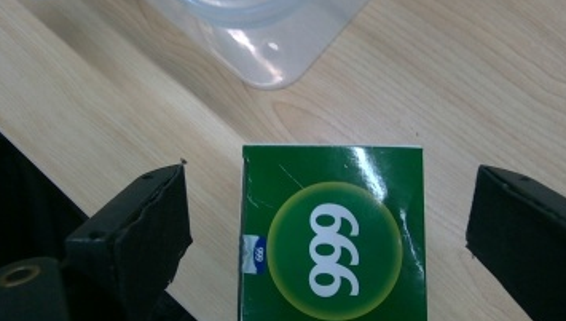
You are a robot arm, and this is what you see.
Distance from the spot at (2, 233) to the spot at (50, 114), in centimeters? 11.0 cm.
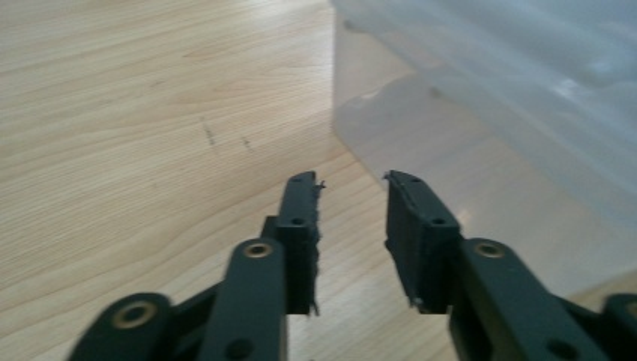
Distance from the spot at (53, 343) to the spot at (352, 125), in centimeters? 23.5 cm.
